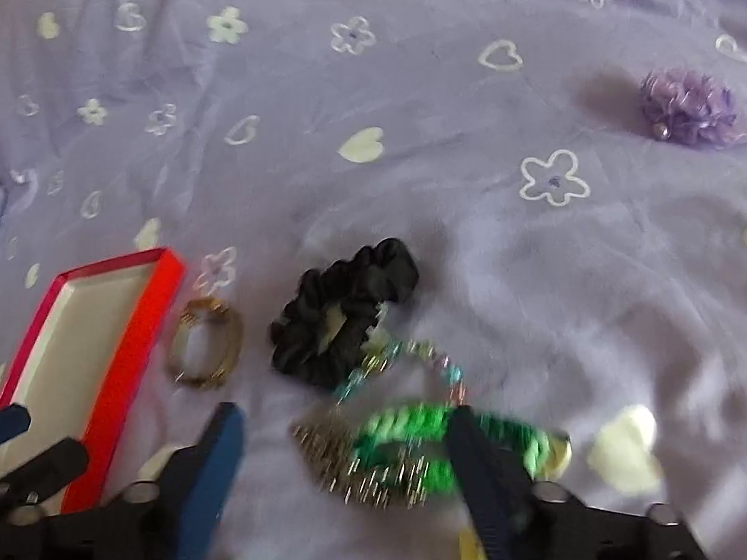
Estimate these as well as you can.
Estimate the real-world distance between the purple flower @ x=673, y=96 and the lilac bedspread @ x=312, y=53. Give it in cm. 32.6cm.
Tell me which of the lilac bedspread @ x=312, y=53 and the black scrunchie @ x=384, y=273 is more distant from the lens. The lilac bedspread.
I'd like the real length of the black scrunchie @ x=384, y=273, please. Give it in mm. 88mm.
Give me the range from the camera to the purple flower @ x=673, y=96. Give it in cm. 17.5cm.
